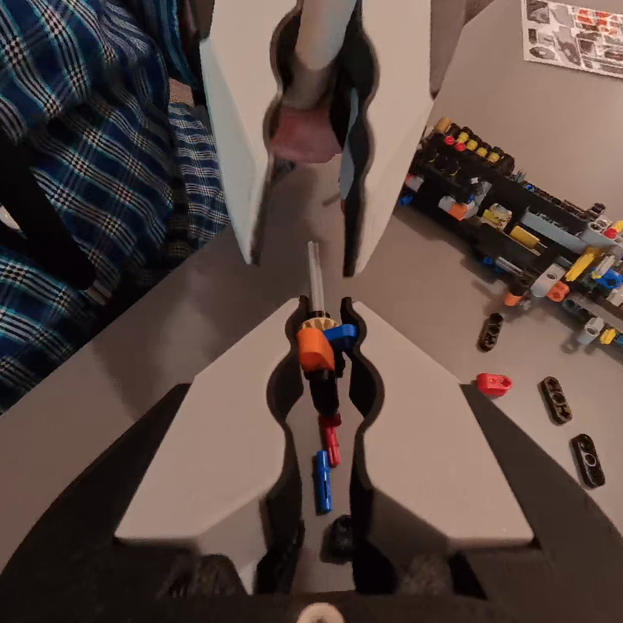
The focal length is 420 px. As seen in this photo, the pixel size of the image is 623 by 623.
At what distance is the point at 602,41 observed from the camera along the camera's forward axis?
1.407 ft

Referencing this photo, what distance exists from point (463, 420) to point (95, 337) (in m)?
0.183

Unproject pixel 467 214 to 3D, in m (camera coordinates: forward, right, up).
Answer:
(0.252, 0.095, 0.057)

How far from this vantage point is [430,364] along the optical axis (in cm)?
10.0

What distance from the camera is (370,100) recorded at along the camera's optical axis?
0.138 metres

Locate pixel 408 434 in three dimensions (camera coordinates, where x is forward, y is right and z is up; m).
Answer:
(0.079, 0.019, -0.025)

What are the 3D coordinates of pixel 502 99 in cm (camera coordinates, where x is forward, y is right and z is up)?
(35.6, 16.1, 17.5)

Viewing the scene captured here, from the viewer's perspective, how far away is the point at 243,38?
13.2 centimetres

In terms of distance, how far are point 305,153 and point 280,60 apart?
6.4 centimetres

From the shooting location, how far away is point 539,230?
238 mm

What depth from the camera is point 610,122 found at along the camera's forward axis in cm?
34.3

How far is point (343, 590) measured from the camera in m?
0.147

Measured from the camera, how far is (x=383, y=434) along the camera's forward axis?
0.079m

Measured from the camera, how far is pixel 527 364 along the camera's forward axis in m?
0.207
